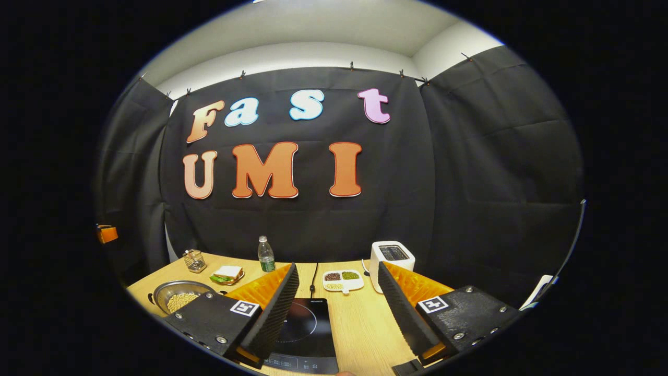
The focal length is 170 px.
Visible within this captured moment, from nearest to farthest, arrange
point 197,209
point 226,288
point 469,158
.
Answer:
point 226,288, point 469,158, point 197,209

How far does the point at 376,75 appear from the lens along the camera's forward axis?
2.753 ft

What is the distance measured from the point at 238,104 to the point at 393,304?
1.144 meters

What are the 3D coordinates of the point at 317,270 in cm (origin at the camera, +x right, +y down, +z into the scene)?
(-7.7, 39.2, 68.0)

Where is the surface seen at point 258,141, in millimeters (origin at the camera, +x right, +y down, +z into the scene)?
(-394, -306, 765)

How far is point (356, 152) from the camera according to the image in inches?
32.57

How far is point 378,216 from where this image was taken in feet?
2.803

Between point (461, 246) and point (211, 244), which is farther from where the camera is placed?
point (211, 244)

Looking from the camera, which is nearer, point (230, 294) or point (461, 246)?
point (230, 294)

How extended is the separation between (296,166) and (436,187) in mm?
791

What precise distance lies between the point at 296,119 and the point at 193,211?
860 millimetres

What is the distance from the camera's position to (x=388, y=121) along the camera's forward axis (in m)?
0.847

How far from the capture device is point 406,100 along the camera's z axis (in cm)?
86.0

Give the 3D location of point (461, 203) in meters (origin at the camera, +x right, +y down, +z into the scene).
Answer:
(0.658, 0.059, 0.677)

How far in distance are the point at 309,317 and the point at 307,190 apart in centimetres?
62.7

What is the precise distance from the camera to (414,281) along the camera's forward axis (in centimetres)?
9.8

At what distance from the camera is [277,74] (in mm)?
758

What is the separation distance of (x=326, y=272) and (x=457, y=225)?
71.1 cm

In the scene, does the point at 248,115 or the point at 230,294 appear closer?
the point at 230,294

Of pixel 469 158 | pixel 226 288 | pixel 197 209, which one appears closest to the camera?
pixel 226 288

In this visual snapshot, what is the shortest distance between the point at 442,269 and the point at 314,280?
727 mm

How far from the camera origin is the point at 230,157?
29.53 inches

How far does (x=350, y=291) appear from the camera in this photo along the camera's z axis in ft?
1.644
